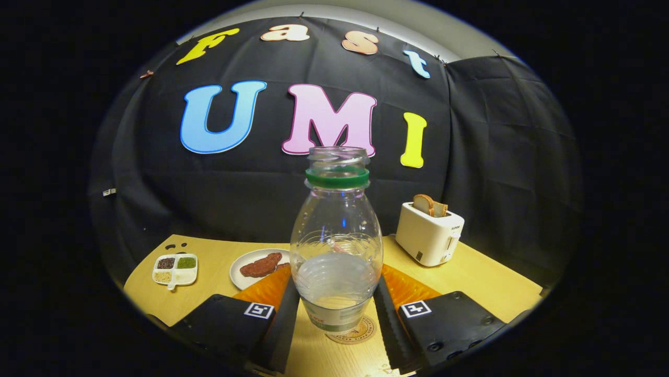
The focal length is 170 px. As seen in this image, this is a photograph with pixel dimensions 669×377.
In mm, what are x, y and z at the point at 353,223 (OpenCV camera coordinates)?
(7, 17, 88)

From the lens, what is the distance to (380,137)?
646mm

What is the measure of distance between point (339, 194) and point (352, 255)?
3.9 cm

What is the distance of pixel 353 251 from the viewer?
0.088m

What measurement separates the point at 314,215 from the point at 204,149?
55.2 centimetres

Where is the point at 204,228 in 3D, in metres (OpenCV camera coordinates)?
(-0.477, 0.132, 0.458)

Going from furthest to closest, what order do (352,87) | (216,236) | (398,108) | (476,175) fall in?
(476,175)
(398,108)
(352,87)
(216,236)

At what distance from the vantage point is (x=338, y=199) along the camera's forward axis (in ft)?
0.287

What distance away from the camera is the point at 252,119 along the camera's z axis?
447 mm

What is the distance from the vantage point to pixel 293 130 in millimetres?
508

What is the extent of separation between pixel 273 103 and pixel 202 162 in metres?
0.319

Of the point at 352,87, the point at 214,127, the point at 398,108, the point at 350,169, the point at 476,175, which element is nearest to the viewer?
the point at 350,169

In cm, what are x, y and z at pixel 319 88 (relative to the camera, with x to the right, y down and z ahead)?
(-7.4, -44.4, 50.3)

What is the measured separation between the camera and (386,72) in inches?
23.45

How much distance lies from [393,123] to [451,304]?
757mm

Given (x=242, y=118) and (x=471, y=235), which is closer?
(x=242, y=118)

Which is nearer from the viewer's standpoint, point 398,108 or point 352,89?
point 352,89

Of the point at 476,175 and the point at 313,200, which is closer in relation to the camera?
the point at 313,200

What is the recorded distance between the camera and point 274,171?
0.515m

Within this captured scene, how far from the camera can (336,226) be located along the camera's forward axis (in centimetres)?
8.7

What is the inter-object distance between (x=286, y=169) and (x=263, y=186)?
9.6 cm

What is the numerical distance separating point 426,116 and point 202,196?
1078mm

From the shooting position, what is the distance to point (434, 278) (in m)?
0.344
